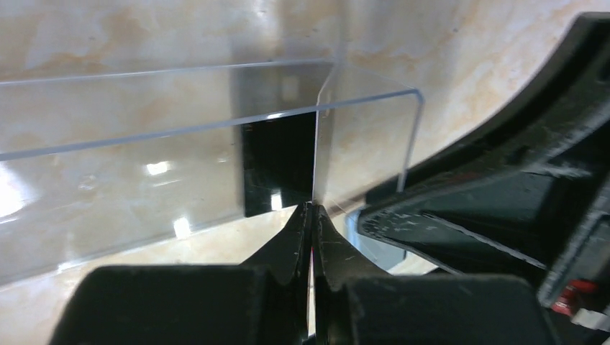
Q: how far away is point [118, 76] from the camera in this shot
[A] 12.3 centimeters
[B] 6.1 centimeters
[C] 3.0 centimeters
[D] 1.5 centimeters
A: A
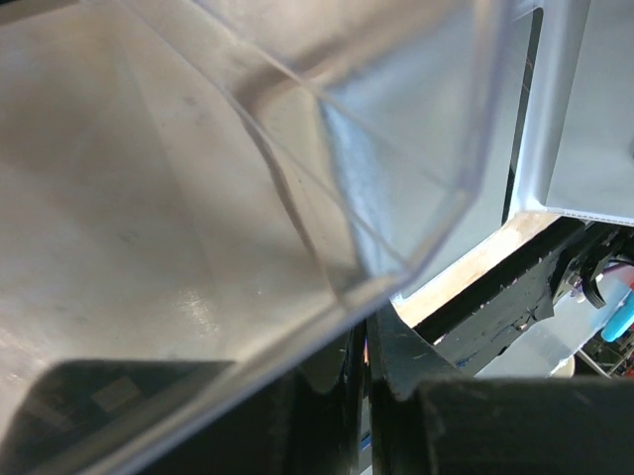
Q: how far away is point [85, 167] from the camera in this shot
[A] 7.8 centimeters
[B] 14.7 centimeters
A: A
